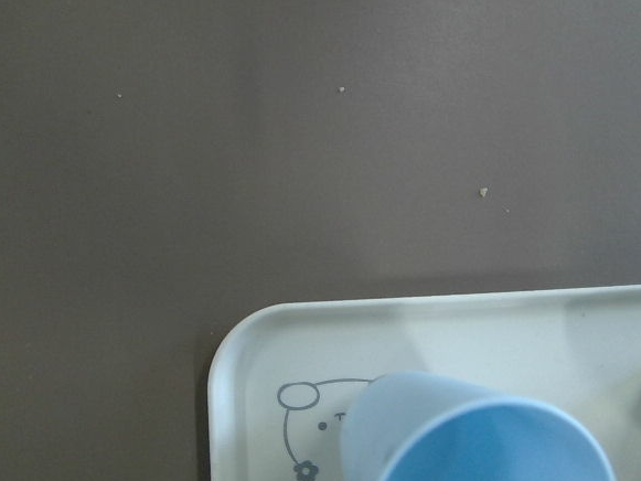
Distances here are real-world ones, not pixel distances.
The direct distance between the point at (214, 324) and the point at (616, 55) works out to 24 cm.
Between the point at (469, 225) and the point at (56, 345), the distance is 19 cm.
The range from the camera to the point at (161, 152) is 23 cm.
